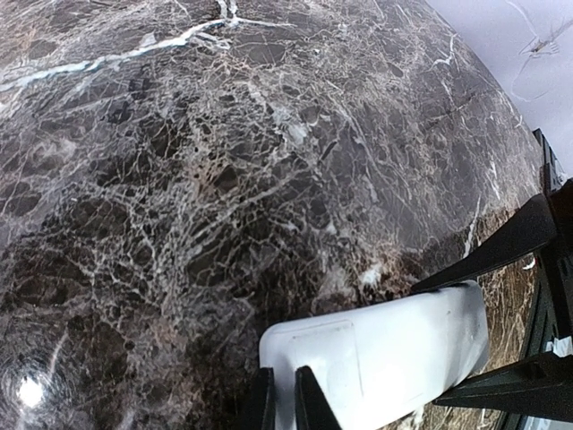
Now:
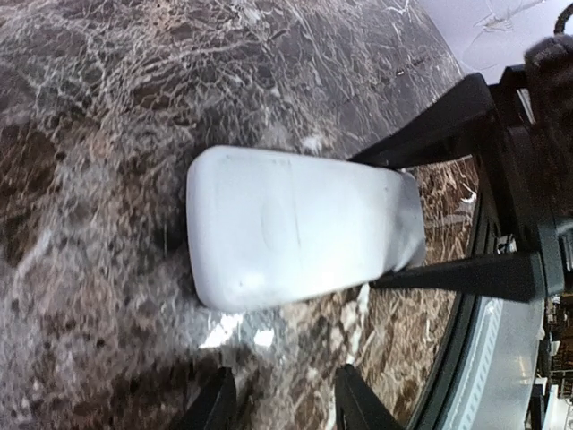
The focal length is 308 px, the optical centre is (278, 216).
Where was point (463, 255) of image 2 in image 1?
[524, 329]
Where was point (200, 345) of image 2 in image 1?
out of view
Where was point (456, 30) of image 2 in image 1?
[502, 61]
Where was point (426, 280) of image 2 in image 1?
[476, 405]
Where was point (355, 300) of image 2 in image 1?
[411, 415]
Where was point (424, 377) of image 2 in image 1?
out of view
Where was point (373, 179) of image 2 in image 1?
[431, 311]
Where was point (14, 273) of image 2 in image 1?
out of view
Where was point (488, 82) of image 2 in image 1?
[541, 111]
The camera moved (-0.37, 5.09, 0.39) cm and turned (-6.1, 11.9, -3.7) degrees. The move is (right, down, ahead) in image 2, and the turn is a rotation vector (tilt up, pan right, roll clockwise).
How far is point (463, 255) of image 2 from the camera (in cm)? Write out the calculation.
Same point in image 1: (524, 329)
Lens distortion: too large to triangulate
Depth ≈ 23.7 cm
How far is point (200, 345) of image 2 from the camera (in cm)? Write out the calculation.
Same point in image 1: out of view, so can't triangulate
Depth ≈ 9.6 cm
